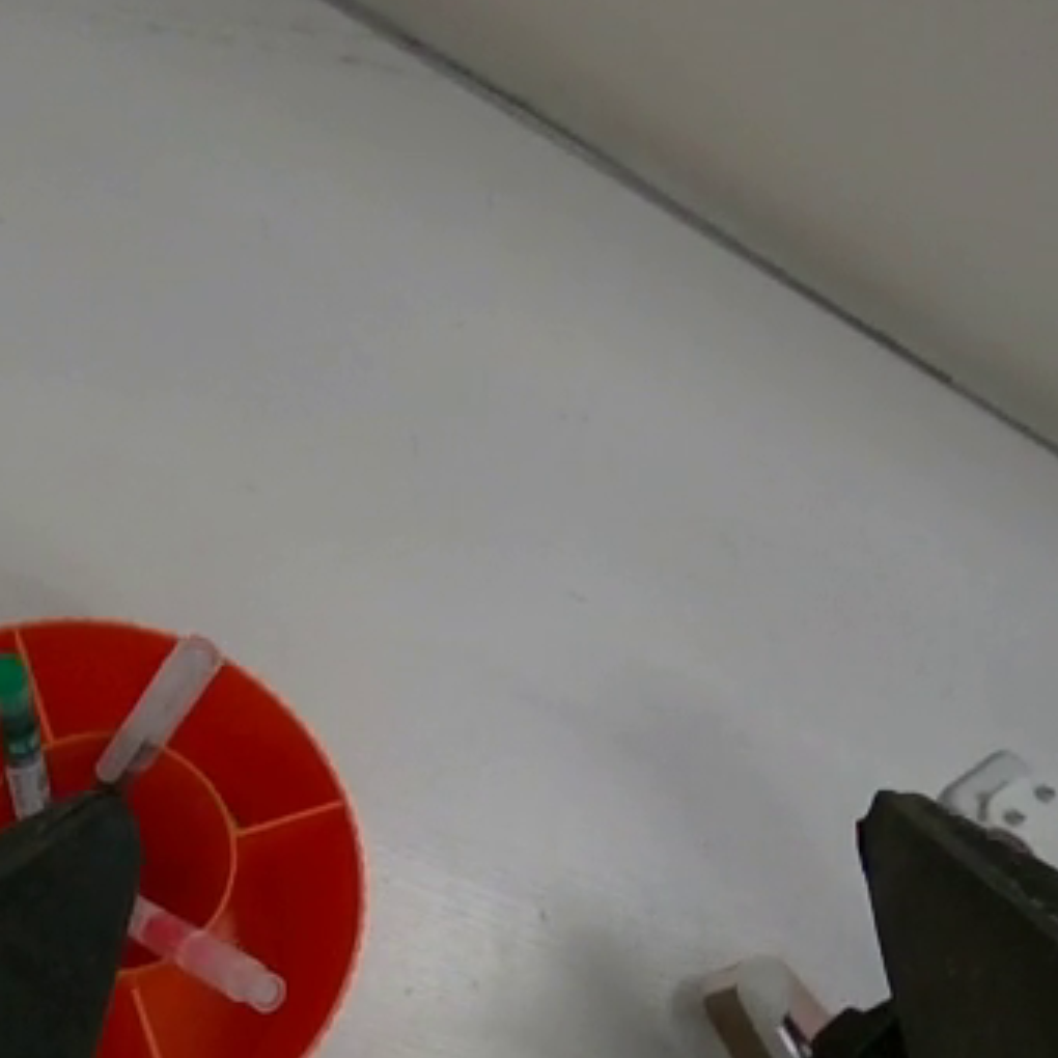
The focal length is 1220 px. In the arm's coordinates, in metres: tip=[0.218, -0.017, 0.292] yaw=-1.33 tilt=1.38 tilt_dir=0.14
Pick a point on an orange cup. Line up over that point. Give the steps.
Orange cup: at (175, 1025)
Going straight down, the gripper lands at: (246, 1018)
Error right in the picture ~ -0.002 m
Error up in the picture ~ 0.014 m
Picture right, in the arm's axes = (cos(yaw), sin(yaw)) = (cos(-1.33), sin(-1.33)) = (0.238, -0.971)
Picture up, in the arm's axes = (-sin(yaw), cos(yaw)) = (0.971, 0.238)
Move = error right * picture right + error up * picture up = -0.002 * (0.238, -0.971) + 0.014 * (0.971, 0.238) = (0.013, 0.005) m
New position = tip + move = (0.218, -0.017) + (0.013, 0.005) = (0.231, -0.012) m
Distance to move = sqrt(0.013**2 + 0.005**2) = 0.014 m
Lined up before the move (within 0.02 m)? 0.014 < 0.02, so yes
